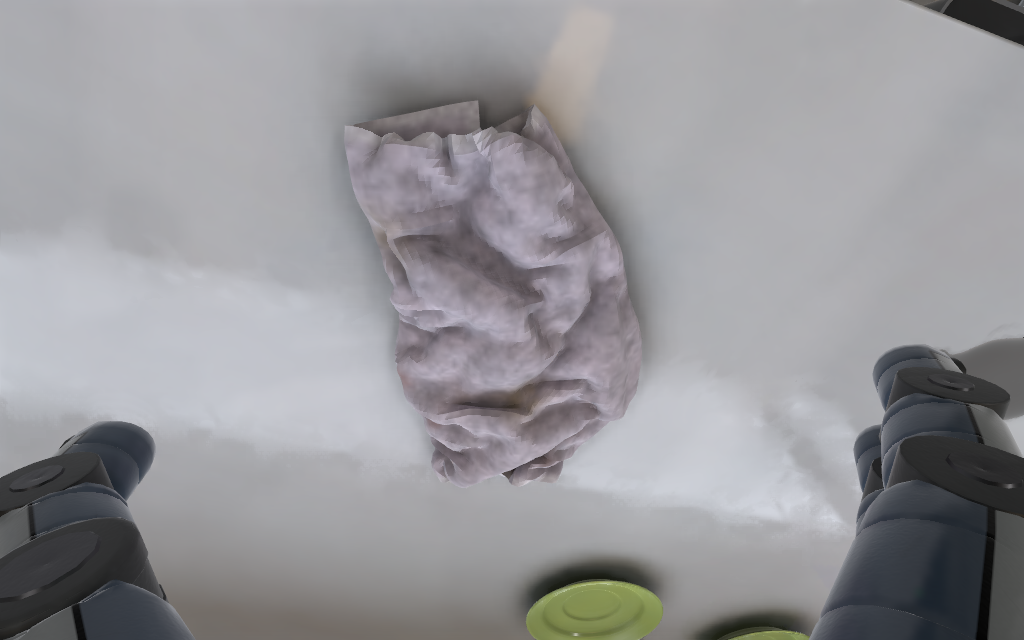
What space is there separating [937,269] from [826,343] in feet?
0.222

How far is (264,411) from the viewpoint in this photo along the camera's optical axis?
0.905ft

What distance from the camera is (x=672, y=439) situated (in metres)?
0.299

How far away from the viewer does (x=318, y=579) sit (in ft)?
1.233

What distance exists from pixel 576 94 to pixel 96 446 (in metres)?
0.204

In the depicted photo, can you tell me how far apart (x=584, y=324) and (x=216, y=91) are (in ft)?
0.670

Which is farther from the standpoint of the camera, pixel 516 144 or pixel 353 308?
pixel 353 308

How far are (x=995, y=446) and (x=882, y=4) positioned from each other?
0.675 feet

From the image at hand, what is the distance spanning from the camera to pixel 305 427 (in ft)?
0.932

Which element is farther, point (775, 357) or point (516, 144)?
point (775, 357)

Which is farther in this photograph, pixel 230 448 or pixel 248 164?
pixel 230 448

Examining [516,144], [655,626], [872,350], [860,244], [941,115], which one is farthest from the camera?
[655,626]

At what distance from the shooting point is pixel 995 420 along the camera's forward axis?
7.2cm

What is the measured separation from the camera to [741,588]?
1.324 ft

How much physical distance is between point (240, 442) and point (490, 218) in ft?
0.802

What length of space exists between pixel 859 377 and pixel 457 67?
31.1 cm

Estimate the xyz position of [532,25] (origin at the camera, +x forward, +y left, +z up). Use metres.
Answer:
(0.175, -0.009, 0.125)

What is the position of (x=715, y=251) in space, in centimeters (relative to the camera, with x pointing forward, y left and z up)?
(22.8, -11.2, 3.8)

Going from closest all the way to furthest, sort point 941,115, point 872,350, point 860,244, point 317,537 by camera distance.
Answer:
point 941,115 → point 860,244 → point 872,350 → point 317,537

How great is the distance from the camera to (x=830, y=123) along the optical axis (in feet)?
0.647

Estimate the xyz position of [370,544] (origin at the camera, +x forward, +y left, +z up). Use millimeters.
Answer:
(352, 121, -191)

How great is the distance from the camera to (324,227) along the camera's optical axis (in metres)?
0.215

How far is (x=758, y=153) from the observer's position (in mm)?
203
